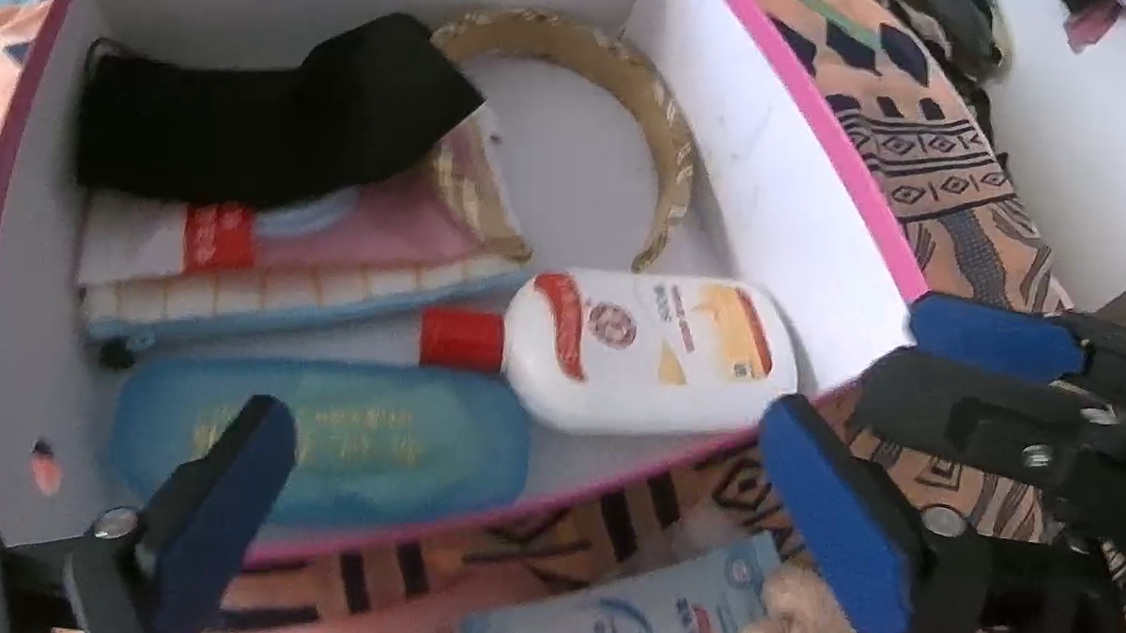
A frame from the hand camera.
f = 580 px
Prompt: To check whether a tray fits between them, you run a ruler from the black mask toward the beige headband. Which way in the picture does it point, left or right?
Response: Right.

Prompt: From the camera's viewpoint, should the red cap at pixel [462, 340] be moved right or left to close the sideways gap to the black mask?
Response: Left.

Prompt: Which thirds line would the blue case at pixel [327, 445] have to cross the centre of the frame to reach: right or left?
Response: Right.

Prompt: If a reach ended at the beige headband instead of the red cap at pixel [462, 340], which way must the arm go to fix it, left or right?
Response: Left.

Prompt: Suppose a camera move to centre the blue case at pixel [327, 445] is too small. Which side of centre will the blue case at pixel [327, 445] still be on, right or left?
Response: Left.

